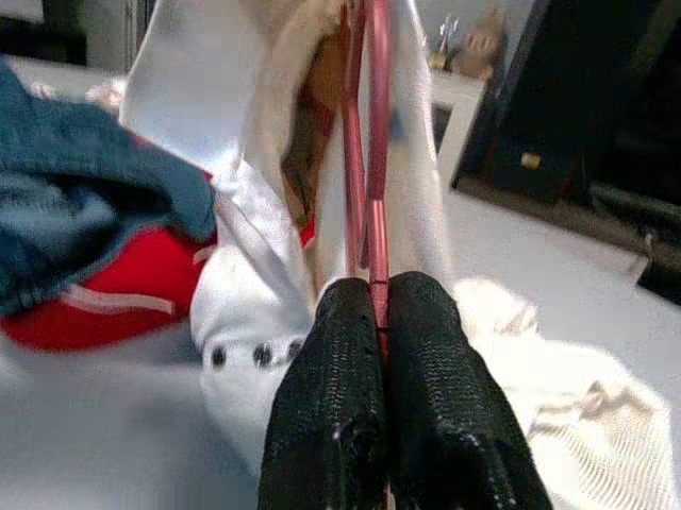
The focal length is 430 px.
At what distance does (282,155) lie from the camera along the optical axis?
0.620 ft

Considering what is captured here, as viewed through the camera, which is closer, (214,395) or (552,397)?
(214,395)

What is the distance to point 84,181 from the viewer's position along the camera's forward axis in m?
0.299

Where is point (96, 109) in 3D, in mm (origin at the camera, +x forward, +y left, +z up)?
(333, 190, 109)

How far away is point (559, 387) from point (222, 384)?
22.1 centimetres

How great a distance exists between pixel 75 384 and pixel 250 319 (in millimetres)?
102

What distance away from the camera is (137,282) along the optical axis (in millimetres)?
250

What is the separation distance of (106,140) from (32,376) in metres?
0.166

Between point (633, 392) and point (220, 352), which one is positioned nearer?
point (220, 352)

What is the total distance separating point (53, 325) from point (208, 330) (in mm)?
83

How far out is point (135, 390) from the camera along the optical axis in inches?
9.53

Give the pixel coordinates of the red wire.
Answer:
(371, 159)

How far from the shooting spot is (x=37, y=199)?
25.4 centimetres

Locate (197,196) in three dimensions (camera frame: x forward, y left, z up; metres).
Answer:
(0.372, 0.124, 0.047)

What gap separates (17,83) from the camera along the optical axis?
31.4 cm

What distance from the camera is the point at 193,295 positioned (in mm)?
274

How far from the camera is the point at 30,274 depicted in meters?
0.230

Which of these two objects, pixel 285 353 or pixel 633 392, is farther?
pixel 633 392
